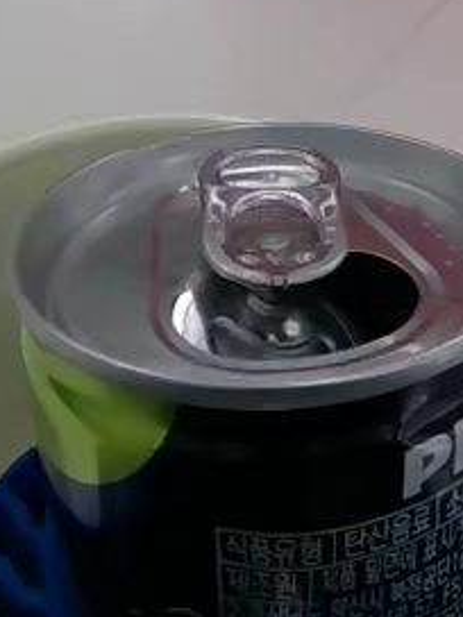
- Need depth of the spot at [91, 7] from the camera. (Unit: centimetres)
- About 52.2 cm.
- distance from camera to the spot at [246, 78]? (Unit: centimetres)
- I'd estimate 50.8 cm.
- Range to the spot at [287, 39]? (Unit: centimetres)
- 52.2 cm from the camera.
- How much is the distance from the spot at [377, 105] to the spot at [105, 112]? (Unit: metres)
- Roughly 0.157 m in a straight line.
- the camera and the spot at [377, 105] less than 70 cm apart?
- Yes
